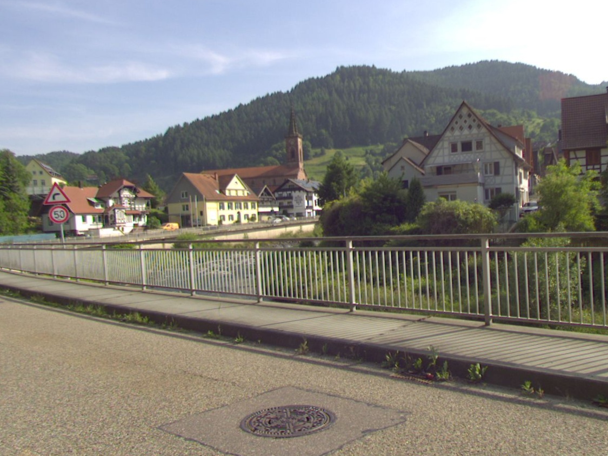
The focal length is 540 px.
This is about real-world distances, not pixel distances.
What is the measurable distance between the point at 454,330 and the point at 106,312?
2128 centimetres

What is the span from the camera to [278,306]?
9070mm

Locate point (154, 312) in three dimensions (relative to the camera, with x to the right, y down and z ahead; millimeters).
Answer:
(-2666, 1491, 10022)

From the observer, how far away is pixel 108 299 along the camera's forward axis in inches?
461

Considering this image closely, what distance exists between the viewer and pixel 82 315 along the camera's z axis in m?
10.7

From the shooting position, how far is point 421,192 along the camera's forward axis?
52733 millimetres

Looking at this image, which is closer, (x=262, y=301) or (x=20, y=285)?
(x=262, y=301)

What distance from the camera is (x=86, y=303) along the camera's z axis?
12111 mm

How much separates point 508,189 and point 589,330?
34394mm

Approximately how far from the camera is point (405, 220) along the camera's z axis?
2201 inches

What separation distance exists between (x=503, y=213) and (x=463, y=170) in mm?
7478

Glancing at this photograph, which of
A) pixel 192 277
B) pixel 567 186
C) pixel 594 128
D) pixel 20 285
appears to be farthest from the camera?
pixel 594 128

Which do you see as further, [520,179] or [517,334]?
[520,179]

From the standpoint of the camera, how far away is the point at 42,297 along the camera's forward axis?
14.2 metres

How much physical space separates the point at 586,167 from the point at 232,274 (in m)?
51.2

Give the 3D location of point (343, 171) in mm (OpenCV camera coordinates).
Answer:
(5265, -7293, 70628)

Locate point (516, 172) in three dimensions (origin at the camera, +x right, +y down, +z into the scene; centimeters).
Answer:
(2324, -596, 5718)

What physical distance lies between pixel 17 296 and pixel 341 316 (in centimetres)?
2338

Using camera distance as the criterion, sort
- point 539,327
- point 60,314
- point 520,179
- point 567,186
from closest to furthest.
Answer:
point 60,314, point 539,327, point 567,186, point 520,179

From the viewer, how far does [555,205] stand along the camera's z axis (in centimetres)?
3689

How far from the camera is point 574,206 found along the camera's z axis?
36791mm

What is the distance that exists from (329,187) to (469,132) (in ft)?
66.0

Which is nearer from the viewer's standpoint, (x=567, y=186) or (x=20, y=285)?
(x=20, y=285)
